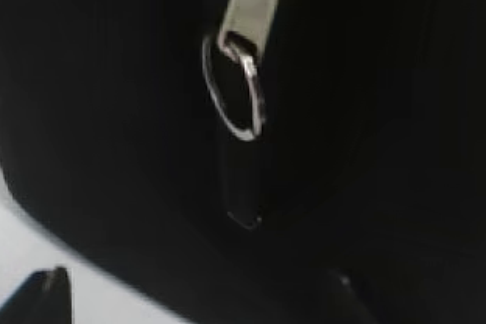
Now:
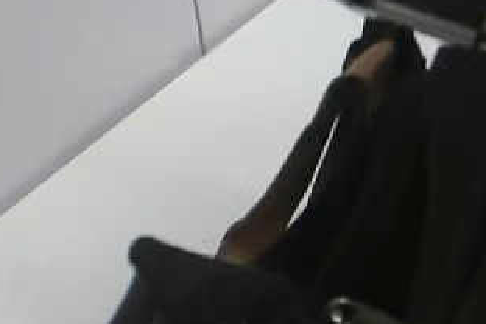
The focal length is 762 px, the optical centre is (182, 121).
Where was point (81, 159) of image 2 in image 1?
out of view
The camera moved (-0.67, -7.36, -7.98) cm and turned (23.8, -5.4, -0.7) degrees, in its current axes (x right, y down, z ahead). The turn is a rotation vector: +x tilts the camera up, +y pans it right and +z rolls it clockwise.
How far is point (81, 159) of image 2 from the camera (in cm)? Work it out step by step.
Same point in image 1: out of view, so can't triangulate
Depth ≈ 50.4 cm
